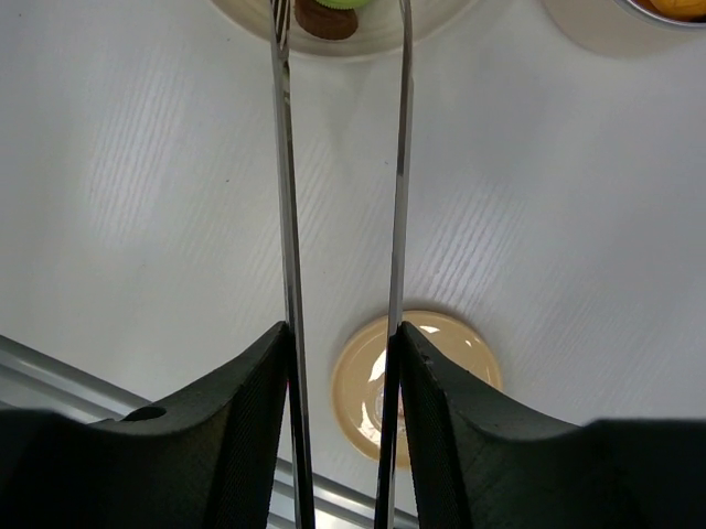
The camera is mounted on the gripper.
How distant is the plate near x=356, y=382 from the gripper fingertips?
Options: 26.1 centimeters | 15.9 centimeters
15.9 centimeters
Along the approach direction, how far is the dark brown bite past the fingertips?
Options: 107.8 centimeters | 31.9 centimeters | 17.3 centimeters | 58.6 centimeters
17.3 centimeters
